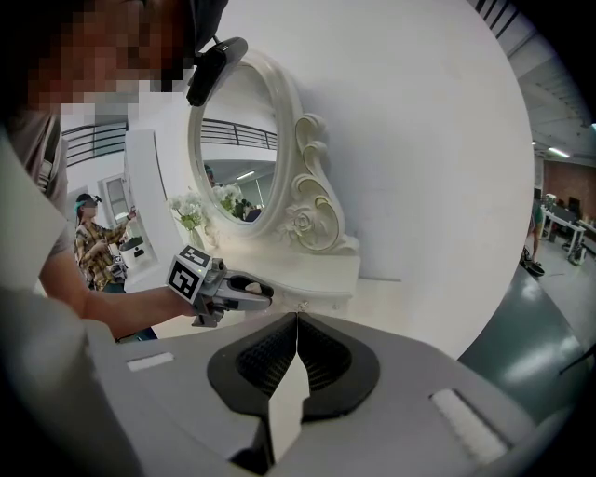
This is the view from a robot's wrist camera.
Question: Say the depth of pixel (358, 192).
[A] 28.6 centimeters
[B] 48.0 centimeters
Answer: A

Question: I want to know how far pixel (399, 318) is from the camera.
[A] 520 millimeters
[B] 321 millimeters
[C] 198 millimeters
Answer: B

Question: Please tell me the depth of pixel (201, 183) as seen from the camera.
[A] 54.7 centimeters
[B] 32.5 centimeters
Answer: A

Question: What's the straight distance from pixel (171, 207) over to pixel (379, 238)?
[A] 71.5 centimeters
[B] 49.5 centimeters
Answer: A

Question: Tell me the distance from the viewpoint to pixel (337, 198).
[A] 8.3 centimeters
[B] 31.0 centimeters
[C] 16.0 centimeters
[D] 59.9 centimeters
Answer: B

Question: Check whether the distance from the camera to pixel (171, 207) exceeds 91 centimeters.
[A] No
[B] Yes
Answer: A

